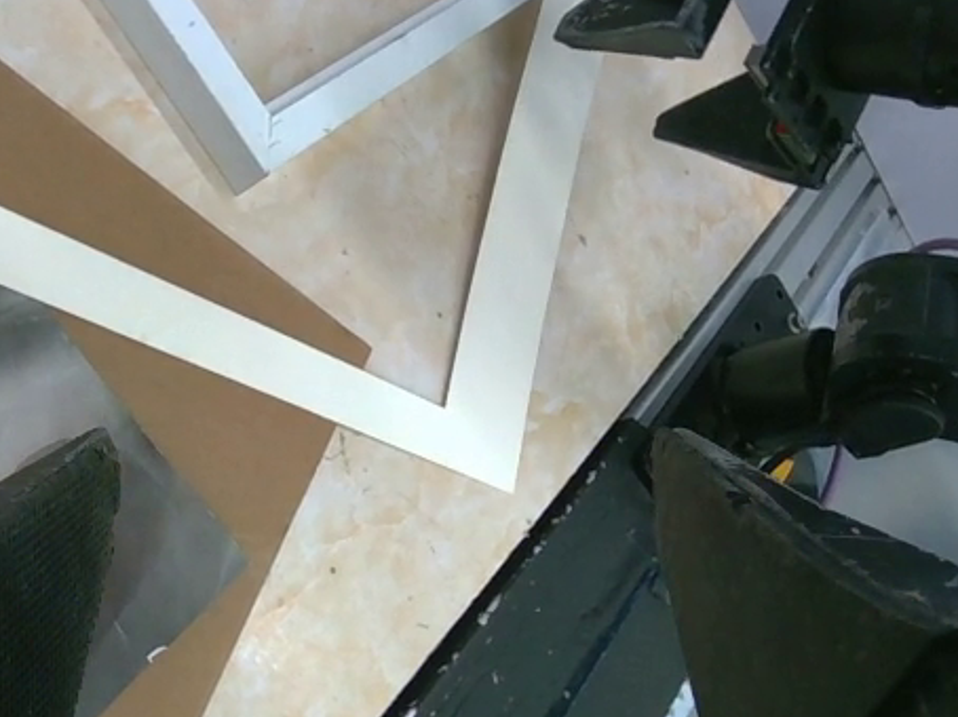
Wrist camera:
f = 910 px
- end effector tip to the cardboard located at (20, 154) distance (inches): 9.0
